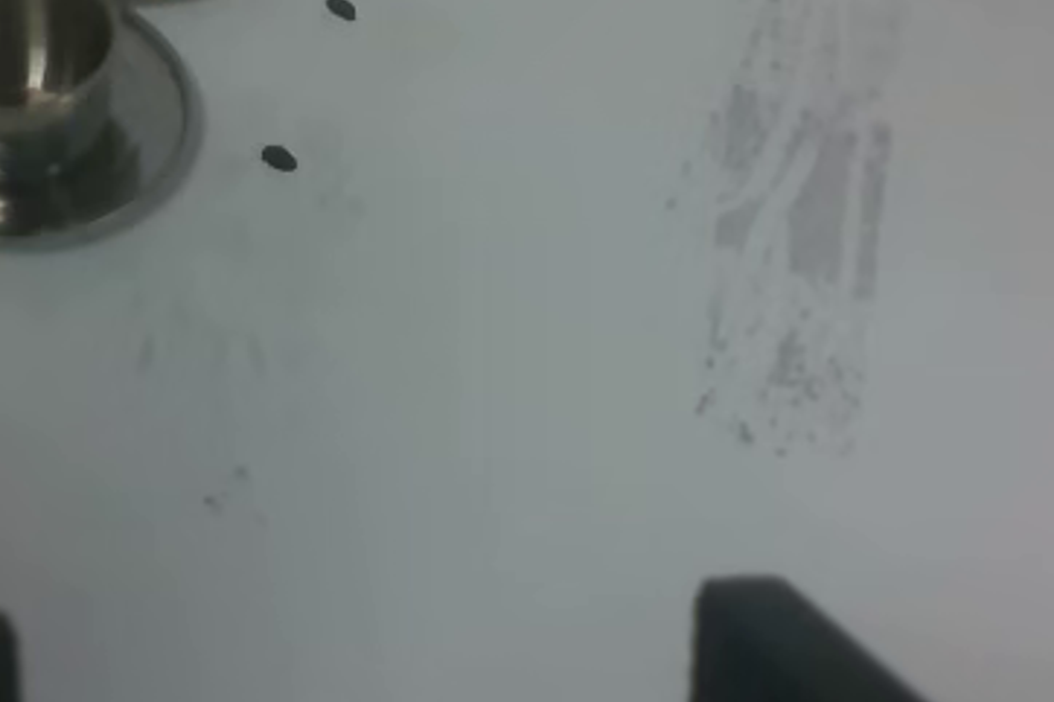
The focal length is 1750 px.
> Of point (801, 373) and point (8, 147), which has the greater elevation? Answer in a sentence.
It's point (8, 147).
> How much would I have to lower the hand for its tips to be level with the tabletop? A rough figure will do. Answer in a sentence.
I'd estimate 0.24 m.
